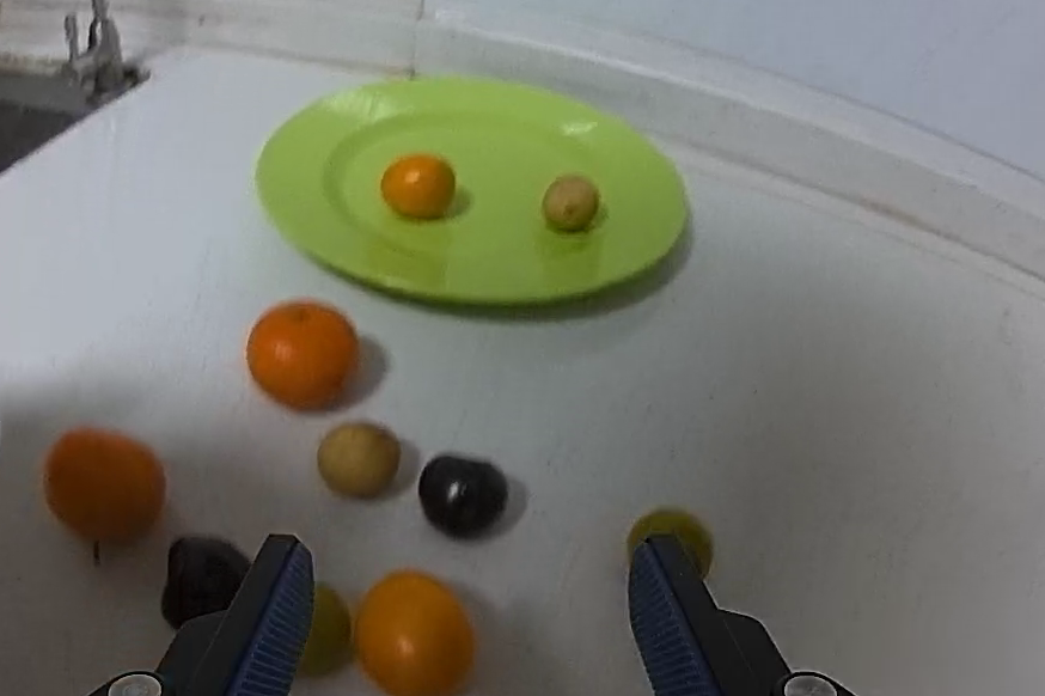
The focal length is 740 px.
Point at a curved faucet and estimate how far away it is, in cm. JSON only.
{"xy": [104, 66], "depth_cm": 46.0}
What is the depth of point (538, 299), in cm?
29.2
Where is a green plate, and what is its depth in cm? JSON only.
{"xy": [503, 135], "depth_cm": 41.8}
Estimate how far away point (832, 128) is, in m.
0.405
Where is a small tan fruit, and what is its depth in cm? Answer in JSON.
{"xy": [356, 459], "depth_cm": 22.5}
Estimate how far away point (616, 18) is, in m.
0.425
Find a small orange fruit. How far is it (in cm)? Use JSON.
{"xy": [304, 352], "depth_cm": 24.6}
